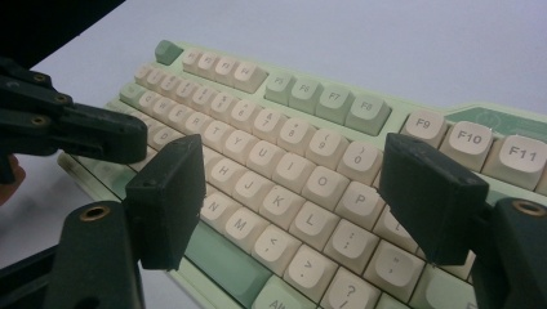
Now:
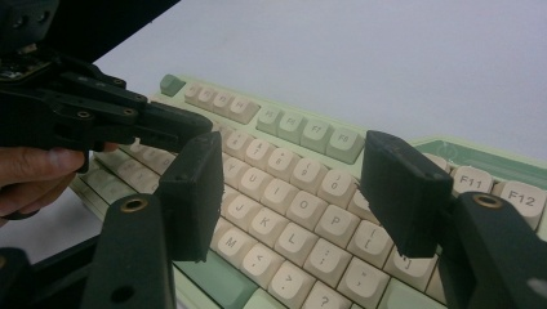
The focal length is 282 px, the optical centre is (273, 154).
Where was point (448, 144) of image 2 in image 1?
[489, 112]
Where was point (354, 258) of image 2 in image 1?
[382, 241]
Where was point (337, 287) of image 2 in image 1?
[363, 274]
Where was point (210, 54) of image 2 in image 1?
[210, 20]
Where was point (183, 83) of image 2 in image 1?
[181, 49]
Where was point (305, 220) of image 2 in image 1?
[324, 199]
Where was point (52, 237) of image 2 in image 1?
[45, 219]
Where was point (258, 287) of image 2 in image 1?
[272, 274]
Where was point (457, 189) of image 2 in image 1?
[504, 162]
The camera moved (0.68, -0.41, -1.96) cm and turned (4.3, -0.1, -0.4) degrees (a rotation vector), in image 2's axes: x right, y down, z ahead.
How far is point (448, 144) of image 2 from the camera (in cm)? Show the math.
Same point in image 1: (489, 112)
Lens distortion: small
With the camera's turn undone = (489, 112) rotated by (-4.3, 0.1, 0.4) degrees = (488, 135)
Disparity in x = 488 − 448 = 40 px
Pixels from centre = 488 − 273 = 215 px
Depth = (focal length × move right − pixels from centre × move ahead) ÷ disparity = (282 × 0.68 − 215 × (-1.96)) ÷ 40 = (191.76 − (-421.4)) ÷ 40 = 613.16 ÷ 40 = 15.3 cm
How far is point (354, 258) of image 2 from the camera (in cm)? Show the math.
Same point in image 1: (382, 241)
Lens distortion: small
With the camera's turn undone = (382, 241) rotated by (-4.3, 0.1, 0.4) degrees = (385, 266)
Disparity in x = 385 − 354 = 31 px
Pixels from centre = 385 − 273 = 112 px
Depth = (focal length × move right − pixels from centre × move ahead) ÷ disparity = (282 × 0.68 − 112 × (-1.96)) ÷ 31 = (191.76 − (-219.52)) ÷ 31 = 411.28 ÷ 31 = 13.3 cm
